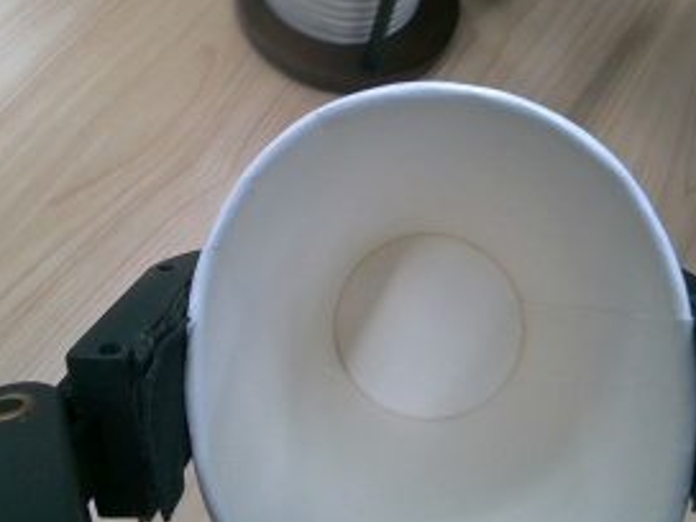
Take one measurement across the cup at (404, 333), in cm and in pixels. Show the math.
Physical size ≈ 7.2 cm
Endpoints: (190, 333), (689, 333)
Size in the image = 689 - 190 = 499 px
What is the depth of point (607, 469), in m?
0.087
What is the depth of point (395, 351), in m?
0.145
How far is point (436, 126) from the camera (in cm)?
8.6
